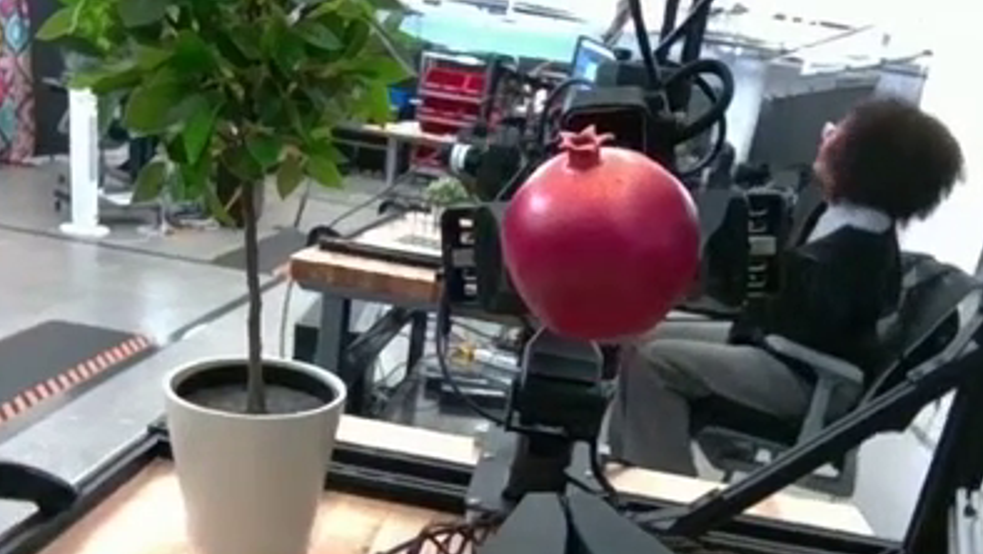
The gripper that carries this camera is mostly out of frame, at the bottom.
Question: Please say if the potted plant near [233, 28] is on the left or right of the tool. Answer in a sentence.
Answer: The potted plant near [233, 28] lies to the gripper's left.

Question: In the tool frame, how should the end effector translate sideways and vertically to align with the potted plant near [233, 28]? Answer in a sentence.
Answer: The sideways and vertical offset from the gripper's axis to the potted plant near [233, 28] is 6.3 inches to the left and 3.7 inches up.

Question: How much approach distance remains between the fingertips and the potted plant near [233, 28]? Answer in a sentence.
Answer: Moving straight along its axis, the tool tip reaches the level of the potted plant near [233, 28] after 15.4 inches.

